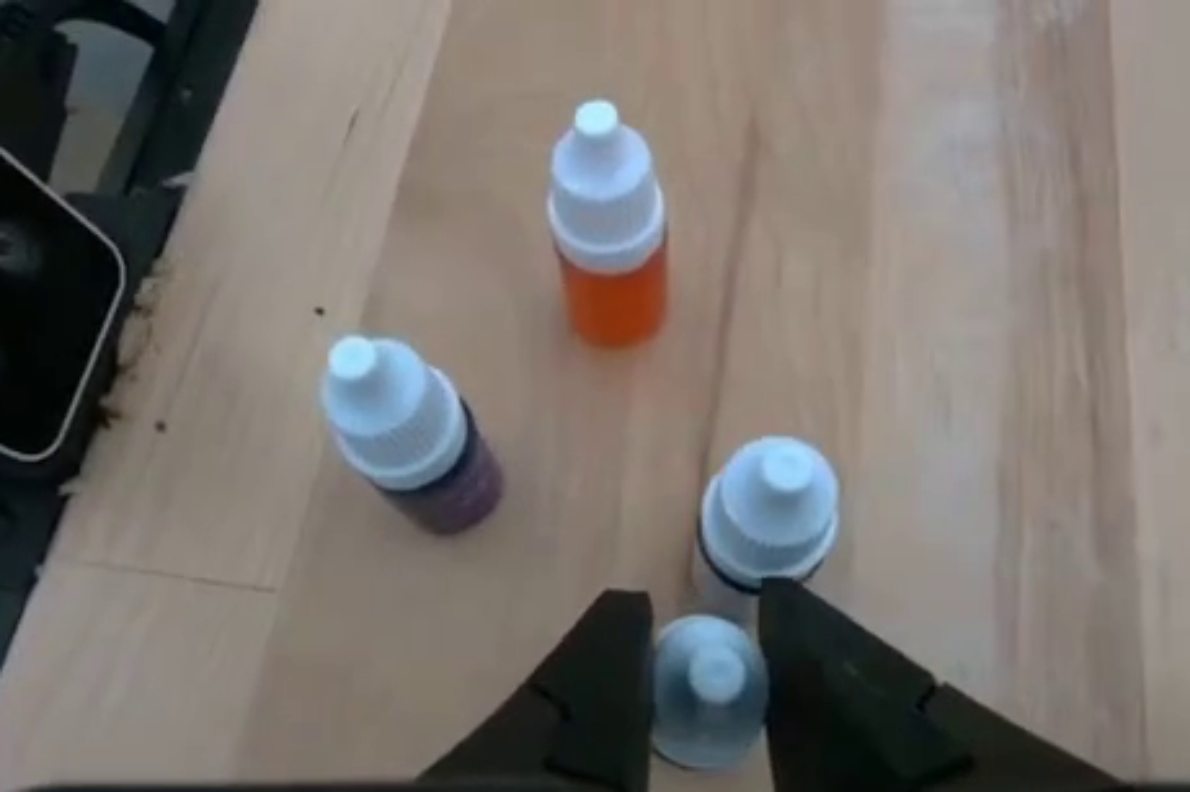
If you extend the line from the purple bottle at <396, 411> through the orange bottle at <607, 220> beyond the orange bottle at <607, 220>, does it keep heading left or right horizontally?
Right
A mislabeled point sits on the purple bottle at <396, 411> although it was supposed to mark the white-capped bottle at <767, 517>. Is the mistake an offset to the right or left?
Left
